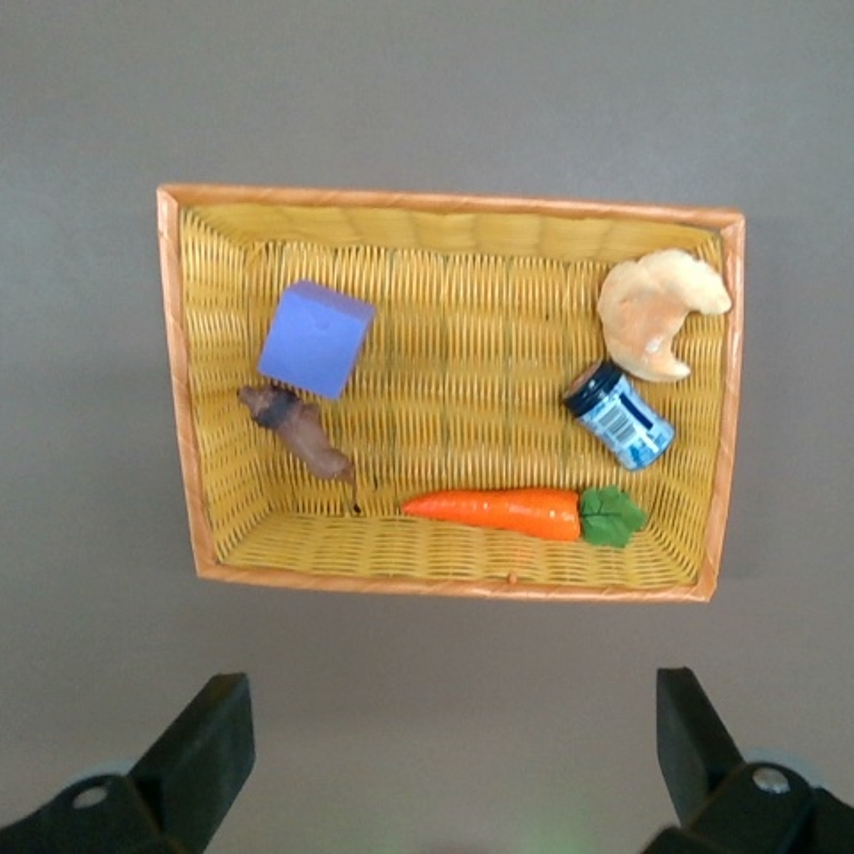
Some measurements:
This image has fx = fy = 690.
The TCP, moving up or down in the tool frame to center on the yellow basket seen at (445,205), needs to go 0.173 m up.
The TCP must translate sideways to align with the yellow basket seen at (445,205), by 0.024 m left.
The fingertips would draw even with the yellow basket seen at (445,205) after a forward move of 0.313 m.
